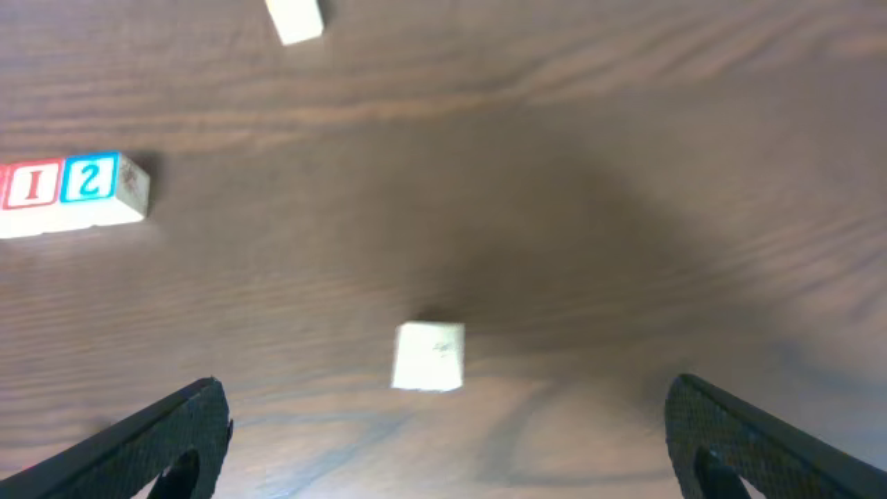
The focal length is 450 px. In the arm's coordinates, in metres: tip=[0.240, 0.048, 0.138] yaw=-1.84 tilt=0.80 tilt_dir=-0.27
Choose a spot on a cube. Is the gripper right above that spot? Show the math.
Cube: pixel (75, 193)
Where the gripper would land: (441, 418)
Error right in the image ≈ -0.201 m
Error up in the image ≈ 0.114 m
Image right, in the arm's axes = (cos(yaw), sin(yaw)) = (cos(-1.84), sin(-1.84)) = (-0.266, -0.964)
Image up, in the arm's axes = (-sin(yaw), cos(yaw)) = (0.964, -0.266)
Move = error right × image right + error up × image up = -0.201 × (-0.266, -0.964) + 0.114 × (0.964, -0.266) = (0.163, 0.163) m
Goal = tip + move = (0.240, 0.048) + (0.163, 0.163) = (0.403, 0.211) m
Distance to move = √(0.163² + 0.163²) = 0.231 m
Lined up (within 0.02 m)? 0.231 ≥ 0.02, so no
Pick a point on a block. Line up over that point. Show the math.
Block: pixel (430, 347)
Where the gripper would land: (441, 418)
Error right in the image ≈ -0.005 m
Error up in the image ≈ 0.033 m
Image right, in the arm's axes = (cos(yaw), sin(yaw)) = (cos(-1.84), sin(-1.84)) = (-0.266, -0.964)
Image up, in the arm's axes = (-sin(yaw), cos(yaw)) = (0.964, -0.266)
Move = error right × image right + error up × image up = -0.005 × (-0.266, -0.964) + 0.033 × (0.964, -0.266) = (0.033, -0.004) m
Goal = tip + move = (0.240, 0.048) + (0.033, -0.004) = (0.273, 0.044) m
Distance to move = √(0.033² + (-0.004)²) = 0.033 m
Lined up before the move (within 0.02 m)? 0.033 ≥ 0.02, so no
